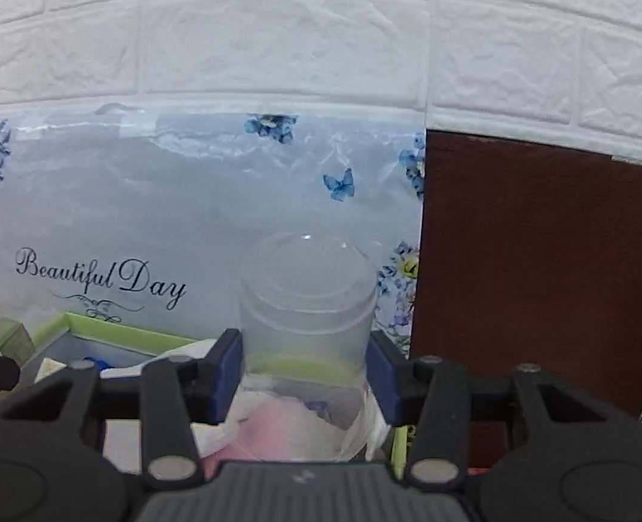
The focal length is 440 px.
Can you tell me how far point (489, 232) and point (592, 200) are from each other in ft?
0.240

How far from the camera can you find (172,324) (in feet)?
1.038

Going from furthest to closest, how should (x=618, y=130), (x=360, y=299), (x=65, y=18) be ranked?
1. (x=65, y=18)
2. (x=618, y=130)
3. (x=360, y=299)

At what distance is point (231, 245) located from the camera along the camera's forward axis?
288 mm

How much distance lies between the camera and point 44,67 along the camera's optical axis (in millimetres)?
293

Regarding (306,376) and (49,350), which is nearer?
(306,376)

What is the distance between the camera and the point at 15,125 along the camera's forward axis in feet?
0.965

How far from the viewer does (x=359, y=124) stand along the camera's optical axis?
25.9cm

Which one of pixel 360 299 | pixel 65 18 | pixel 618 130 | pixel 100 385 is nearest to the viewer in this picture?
pixel 100 385

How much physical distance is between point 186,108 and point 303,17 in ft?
0.330

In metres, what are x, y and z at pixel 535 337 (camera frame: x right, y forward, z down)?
(0.146, 0.277, 0.054)

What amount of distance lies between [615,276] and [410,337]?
14.9cm

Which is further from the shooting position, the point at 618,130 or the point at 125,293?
the point at 125,293

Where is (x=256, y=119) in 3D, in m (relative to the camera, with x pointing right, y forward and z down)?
(-0.040, 0.265, -0.087)

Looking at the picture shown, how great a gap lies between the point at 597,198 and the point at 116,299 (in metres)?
0.348

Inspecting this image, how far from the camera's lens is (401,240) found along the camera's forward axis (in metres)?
0.271

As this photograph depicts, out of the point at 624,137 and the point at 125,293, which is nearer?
the point at 624,137

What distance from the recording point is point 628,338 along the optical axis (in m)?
0.265

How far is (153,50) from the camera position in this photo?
0.278 m

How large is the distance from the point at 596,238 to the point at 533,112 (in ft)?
0.299

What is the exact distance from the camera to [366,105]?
27.1 centimetres

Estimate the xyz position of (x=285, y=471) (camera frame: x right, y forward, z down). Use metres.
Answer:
(-0.005, 0.059, 0.030)

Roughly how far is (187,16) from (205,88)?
5.5 cm
